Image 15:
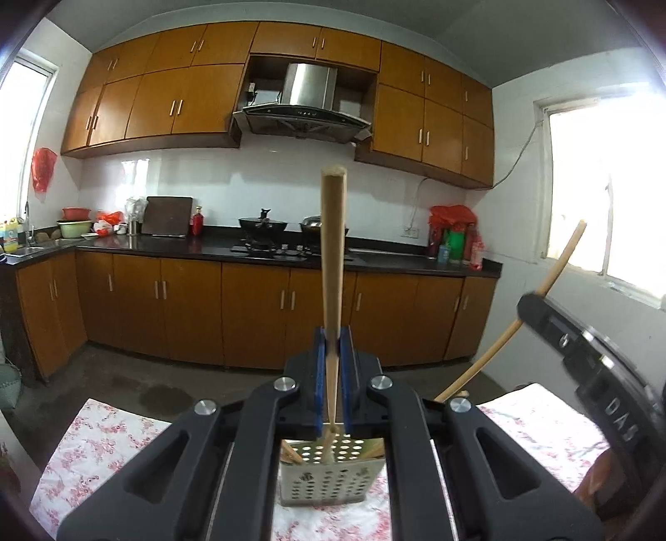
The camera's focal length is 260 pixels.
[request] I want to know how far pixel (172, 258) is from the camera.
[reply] 120 centimetres.
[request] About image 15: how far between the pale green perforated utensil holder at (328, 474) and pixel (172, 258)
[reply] 134 centimetres.
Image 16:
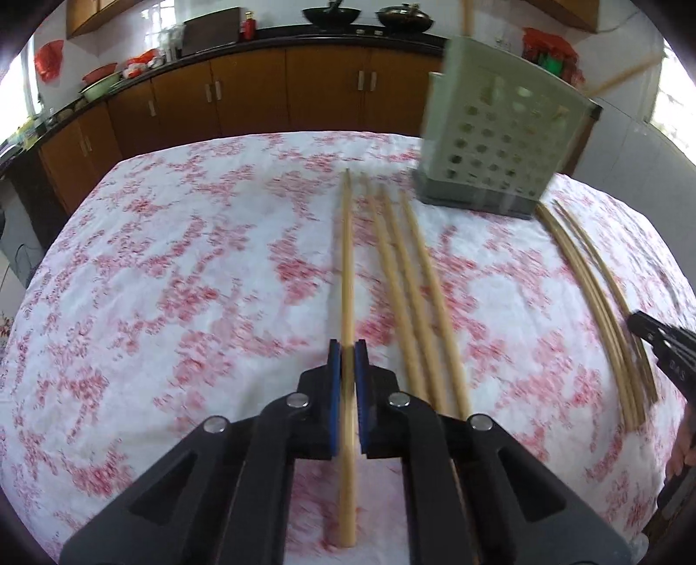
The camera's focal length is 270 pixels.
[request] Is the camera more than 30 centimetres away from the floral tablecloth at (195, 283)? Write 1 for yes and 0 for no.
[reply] 0
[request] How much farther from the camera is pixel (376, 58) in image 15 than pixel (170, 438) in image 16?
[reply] 123 centimetres.
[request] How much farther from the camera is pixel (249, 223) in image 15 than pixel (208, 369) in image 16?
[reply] 131 centimetres.
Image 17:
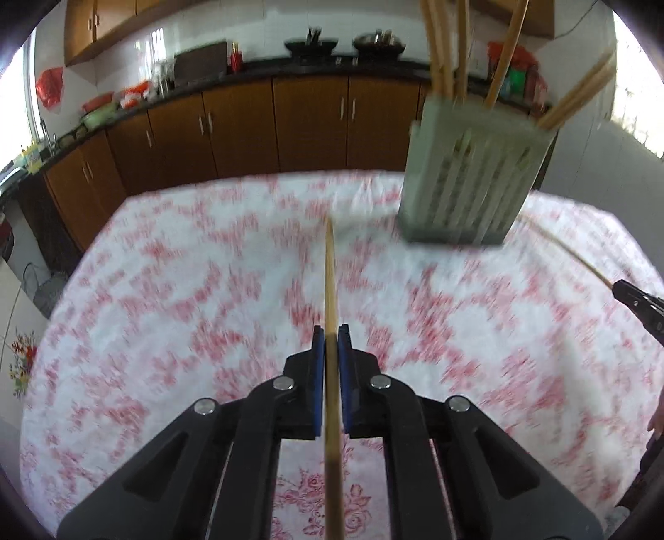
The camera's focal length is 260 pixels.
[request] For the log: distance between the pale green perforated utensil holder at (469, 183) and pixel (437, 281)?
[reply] 9 centimetres.
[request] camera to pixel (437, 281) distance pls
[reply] 21 centimetres.
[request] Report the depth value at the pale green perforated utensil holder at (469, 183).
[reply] 19 centimetres.
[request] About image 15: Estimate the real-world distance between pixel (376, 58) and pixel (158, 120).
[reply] 154 centimetres.
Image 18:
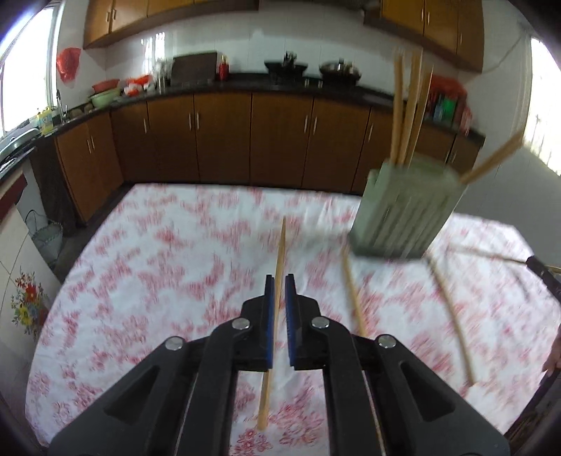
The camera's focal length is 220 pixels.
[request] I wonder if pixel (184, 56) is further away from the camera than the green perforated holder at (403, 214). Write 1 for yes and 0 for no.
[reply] 1
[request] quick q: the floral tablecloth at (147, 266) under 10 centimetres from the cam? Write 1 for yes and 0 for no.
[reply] 0
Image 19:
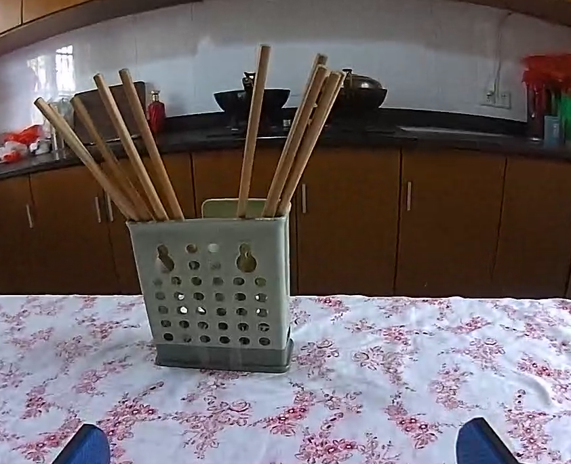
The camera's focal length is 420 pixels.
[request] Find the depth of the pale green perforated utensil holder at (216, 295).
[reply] 34 centimetres.
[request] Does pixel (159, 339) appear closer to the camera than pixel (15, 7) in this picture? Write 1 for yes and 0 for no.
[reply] 1
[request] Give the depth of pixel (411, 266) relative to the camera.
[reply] 153 centimetres.
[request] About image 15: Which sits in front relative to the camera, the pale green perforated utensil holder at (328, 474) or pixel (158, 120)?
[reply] The pale green perforated utensil holder at (328, 474).
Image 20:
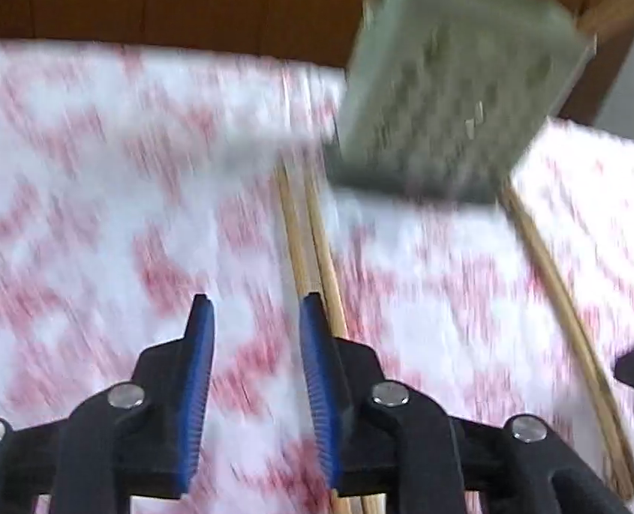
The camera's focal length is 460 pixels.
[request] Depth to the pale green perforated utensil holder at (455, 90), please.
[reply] 23 centimetres.
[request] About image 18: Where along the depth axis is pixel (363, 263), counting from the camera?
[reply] 28 centimetres.
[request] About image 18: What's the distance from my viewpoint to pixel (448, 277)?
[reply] 26 centimetres.
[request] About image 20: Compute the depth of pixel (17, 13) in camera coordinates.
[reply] 107 centimetres.
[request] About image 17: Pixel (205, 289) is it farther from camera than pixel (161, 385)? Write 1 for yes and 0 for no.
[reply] 1
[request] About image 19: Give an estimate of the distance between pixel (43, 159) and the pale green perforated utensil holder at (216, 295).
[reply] 178 centimetres.
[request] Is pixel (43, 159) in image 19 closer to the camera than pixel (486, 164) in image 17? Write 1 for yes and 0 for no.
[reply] 0
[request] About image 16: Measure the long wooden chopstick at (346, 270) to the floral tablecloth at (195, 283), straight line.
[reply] 9 centimetres.
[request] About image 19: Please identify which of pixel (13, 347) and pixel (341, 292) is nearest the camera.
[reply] Pixel (13, 347).
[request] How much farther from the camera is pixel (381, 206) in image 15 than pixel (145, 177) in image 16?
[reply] 172 centimetres.
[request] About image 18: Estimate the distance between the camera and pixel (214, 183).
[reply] 151 centimetres.
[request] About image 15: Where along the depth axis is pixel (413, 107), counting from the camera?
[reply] 146 centimetres.
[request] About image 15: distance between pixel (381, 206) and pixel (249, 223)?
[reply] 104 centimetres.
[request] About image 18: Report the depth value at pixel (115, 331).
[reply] 16 centimetres.
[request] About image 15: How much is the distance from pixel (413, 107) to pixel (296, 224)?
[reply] 123 centimetres.
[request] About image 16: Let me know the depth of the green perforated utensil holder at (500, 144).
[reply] 16 centimetres.
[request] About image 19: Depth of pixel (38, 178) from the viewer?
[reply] 154 centimetres.
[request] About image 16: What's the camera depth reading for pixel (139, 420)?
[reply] 9 centimetres.
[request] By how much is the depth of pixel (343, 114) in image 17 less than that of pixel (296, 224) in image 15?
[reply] 74 centimetres.
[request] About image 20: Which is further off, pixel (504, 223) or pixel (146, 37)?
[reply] Pixel (146, 37).
